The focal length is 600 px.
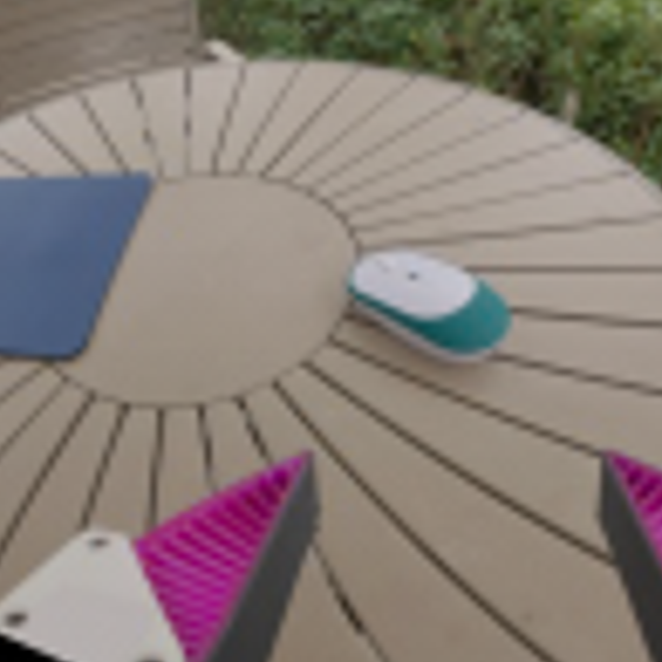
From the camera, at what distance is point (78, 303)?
1.229ft

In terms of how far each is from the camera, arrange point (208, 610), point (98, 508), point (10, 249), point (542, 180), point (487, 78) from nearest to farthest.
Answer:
1. point (208, 610)
2. point (98, 508)
3. point (10, 249)
4. point (542, 180)
5. point (487, 78)

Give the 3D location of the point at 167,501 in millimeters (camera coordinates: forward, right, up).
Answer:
(281, -84, -85)

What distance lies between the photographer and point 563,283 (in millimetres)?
380

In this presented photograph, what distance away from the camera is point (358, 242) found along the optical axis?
16.49 inches

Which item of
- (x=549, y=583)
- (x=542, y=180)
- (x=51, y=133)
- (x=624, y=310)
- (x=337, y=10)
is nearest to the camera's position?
(x=549, y=583)

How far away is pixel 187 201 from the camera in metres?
0.464

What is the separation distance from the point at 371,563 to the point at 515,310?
0.616ft

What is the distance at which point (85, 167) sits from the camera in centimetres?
51.0

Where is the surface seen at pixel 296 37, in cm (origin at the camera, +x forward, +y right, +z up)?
(226.0, -18.4, 118.8)

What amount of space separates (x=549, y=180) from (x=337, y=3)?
208.9 cm

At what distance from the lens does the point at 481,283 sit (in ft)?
1.125

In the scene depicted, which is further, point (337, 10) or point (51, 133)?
point (337, 10)

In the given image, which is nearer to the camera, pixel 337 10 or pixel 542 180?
pixel 542 180

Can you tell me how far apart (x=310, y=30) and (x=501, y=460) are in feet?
7.763

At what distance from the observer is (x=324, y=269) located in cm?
39.8

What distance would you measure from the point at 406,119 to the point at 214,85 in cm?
23.1

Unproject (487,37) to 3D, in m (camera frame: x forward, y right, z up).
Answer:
(1.717, 0.482, 0.946)

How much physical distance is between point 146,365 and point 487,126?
398mm

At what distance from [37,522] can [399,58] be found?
209.1 centimetres

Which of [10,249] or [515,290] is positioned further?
[10,249]

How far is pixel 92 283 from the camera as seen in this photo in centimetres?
38.9

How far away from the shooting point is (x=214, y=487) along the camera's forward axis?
0.947ft
